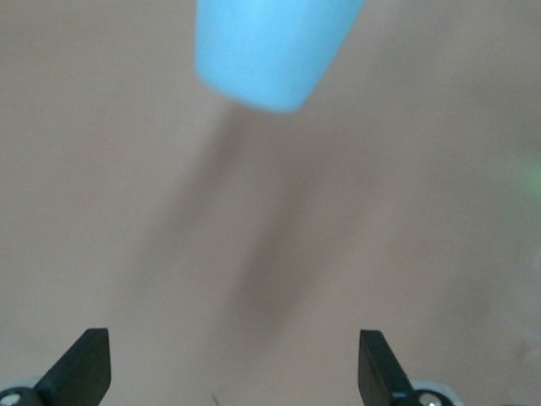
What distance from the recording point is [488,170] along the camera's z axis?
0.661 metres

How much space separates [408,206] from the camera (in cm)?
64.5

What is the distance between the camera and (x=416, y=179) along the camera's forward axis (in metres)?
0.651

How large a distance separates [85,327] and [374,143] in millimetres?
501

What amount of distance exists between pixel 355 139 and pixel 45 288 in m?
0.502

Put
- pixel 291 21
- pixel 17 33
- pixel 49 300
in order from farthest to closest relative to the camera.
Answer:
1. pixel 17 33
2. pixel 49 300
3. pixel 291 21

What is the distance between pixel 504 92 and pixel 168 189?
552 mm

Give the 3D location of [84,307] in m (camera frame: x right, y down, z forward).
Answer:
(-0.263, 0.147, 0.591)

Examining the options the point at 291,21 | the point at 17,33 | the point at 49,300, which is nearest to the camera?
the point at 291,21

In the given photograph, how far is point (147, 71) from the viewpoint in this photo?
63.6 cm

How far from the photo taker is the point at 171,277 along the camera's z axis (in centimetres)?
60.5

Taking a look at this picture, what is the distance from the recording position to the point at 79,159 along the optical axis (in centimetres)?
61.3

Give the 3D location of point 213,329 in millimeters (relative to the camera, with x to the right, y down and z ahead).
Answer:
(-82, 179, 602)

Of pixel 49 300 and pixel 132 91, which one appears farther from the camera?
pixel 132 91

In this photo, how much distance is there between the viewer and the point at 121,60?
24.95 inches

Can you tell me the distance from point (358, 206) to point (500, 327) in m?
0.276

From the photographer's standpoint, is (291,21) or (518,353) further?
(518,353)

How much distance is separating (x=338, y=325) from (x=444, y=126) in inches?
13.72

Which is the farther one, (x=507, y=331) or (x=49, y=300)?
(x=507, y=331)

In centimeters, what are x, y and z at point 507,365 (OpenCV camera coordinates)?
(34.9, 23.9, 62.9)

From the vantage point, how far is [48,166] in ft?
1.995

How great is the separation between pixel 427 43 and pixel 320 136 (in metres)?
0.238

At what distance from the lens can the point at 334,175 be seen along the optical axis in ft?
2.105
